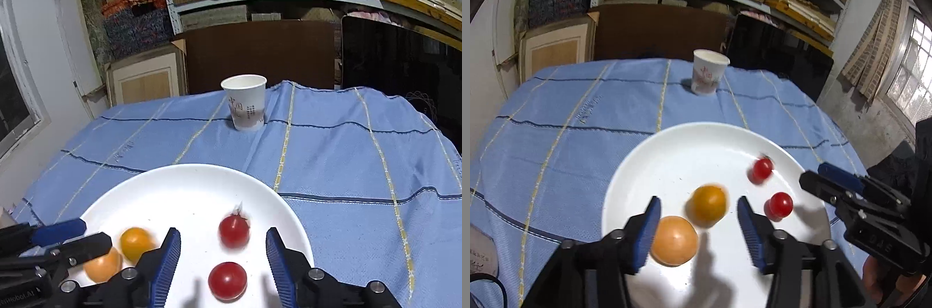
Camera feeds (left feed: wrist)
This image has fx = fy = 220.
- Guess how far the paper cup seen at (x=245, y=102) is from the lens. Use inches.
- Estimated at 12.4 in.
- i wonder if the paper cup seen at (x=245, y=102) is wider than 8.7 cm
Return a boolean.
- False
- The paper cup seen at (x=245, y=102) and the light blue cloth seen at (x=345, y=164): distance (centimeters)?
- Best guess: 17.4 cm.
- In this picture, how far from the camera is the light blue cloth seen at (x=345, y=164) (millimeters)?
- It's 261 mm away.
